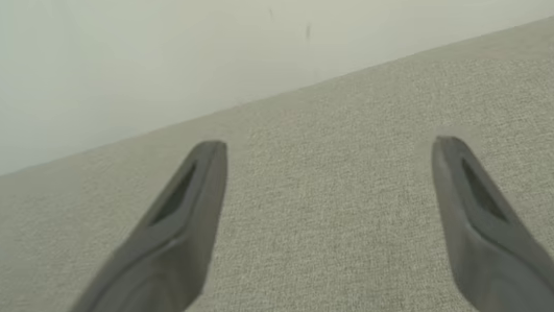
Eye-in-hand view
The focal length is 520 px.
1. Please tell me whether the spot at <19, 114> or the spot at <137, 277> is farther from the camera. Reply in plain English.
Farther: the spot at <19, 114>
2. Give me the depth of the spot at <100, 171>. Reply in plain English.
18.9 inches from the camera.
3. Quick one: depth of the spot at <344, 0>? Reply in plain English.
That's 23.0 inches.
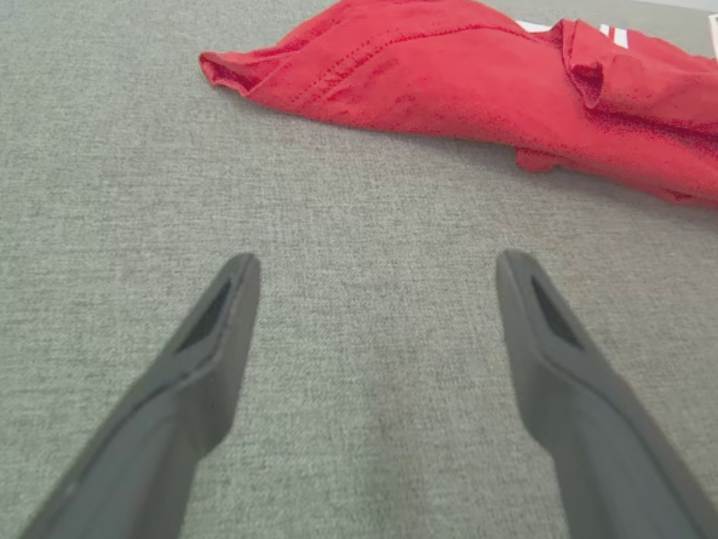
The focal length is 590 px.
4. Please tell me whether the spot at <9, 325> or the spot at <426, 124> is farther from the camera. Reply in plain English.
Farther: the spot at <426, 124>
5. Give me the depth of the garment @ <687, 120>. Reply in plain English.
8.3 inches from the camera.
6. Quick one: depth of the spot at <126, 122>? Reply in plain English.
That's 8.4 inches.
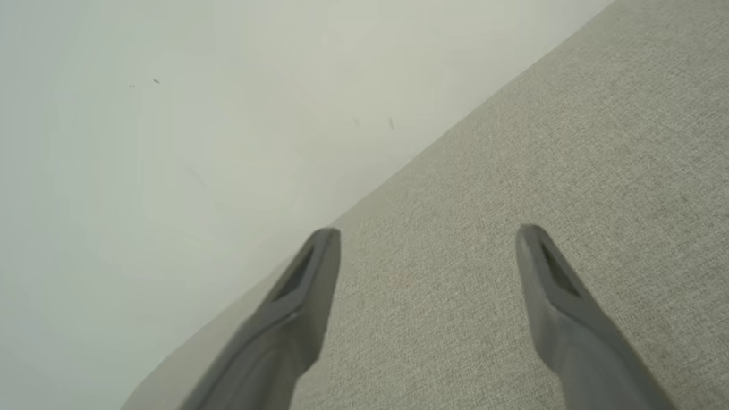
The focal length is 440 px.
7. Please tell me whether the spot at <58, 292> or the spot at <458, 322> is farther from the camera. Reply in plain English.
Farther: the spot at <58, 292>
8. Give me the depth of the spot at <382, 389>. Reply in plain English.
9.7 inches from the camera.
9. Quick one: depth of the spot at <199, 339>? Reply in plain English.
That's 23.5 inches.
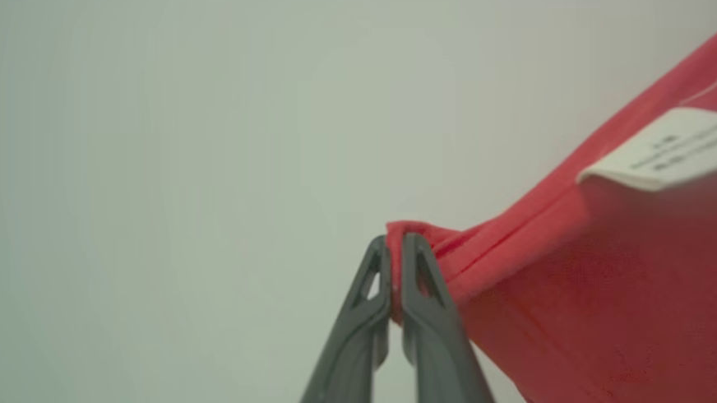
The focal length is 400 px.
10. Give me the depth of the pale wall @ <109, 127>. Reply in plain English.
16.2 inches from the camera.
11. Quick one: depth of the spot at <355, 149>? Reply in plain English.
That's 15.3 inches.
